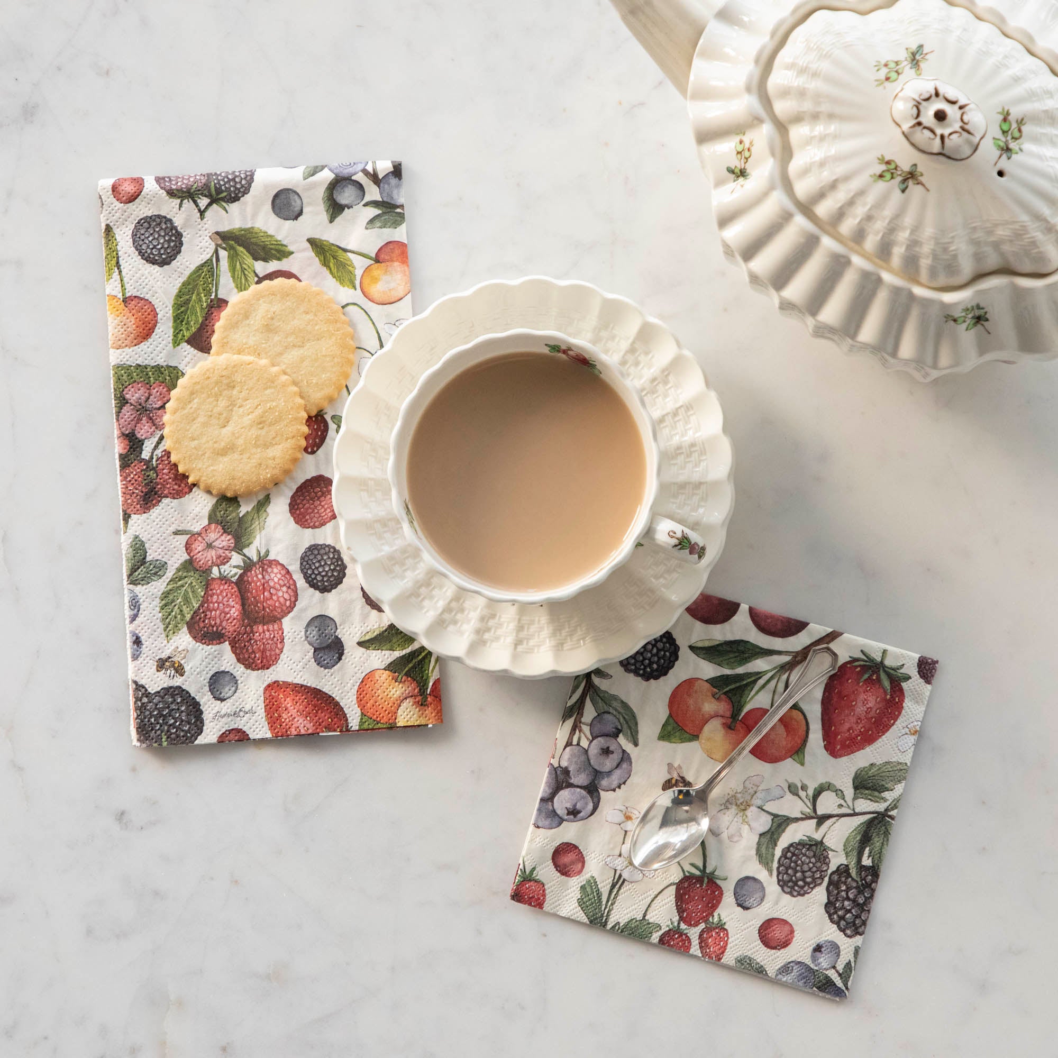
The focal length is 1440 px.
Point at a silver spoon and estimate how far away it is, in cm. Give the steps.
Pixel: (692, 803)
Endpoints: (637, 864), (831, 650)
Size in pixels = √((831 − 637)² + (864 − 650)²) = 289 px
Physical size ≈ 10.2 cm
Distance = focal length × physical size / size in pixels = 1440 × 10.2 / 289 = 50.8 cm
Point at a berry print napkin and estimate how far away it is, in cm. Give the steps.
Pixel: (277, 547)
Endpoints: (239, 170), (260, 737)
Size in pixels = √((260 − 239)² + (737 − 170)²) = 567 px
Physical size ≈ 20.3 cm
Distance = focal length × physical size / size in pixels = 1440 × 20.3 / 567 = 51.6 cm
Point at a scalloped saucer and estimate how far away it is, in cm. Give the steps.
Pixel: (628, 584)
Endpoints: (425, 644), (654, 320)
Size in pixels = √((654 − 425)² + (644 − 320)²) = 397 px
Physical size ≈ 13.2 cm
Distance = focal length × physical size / size in pixels = 1440 × 13.2 / 397 = 47.9 cm
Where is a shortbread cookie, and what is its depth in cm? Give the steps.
Pixel: (292, 335)
Endpoints: (231, 300), (351, 371)
Size in pixels = √((351 − 231)² + (371 − 300)²) = 139 px
Physical size ≈ 5.0 cm
Distance = focal length × physical size / size in pixels = 1440 × 5.0 / 139 = 51.8 cm
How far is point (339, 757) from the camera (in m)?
0.52
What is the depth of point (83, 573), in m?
0.53
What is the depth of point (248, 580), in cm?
51.6
